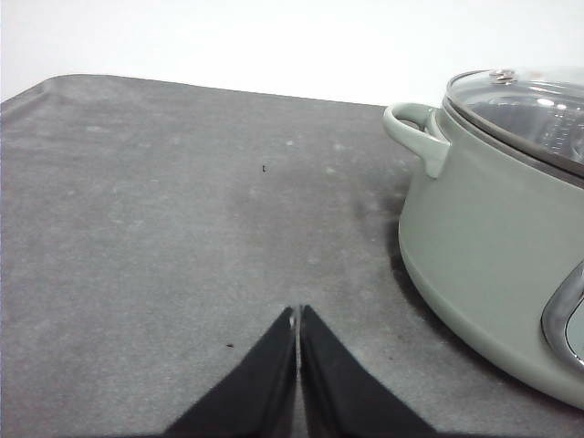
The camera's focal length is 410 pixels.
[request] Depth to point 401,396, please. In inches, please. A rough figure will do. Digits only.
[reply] 9
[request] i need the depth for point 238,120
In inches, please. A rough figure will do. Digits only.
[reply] 23
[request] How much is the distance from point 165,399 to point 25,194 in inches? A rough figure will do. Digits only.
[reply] 10
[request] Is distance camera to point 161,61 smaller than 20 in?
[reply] no
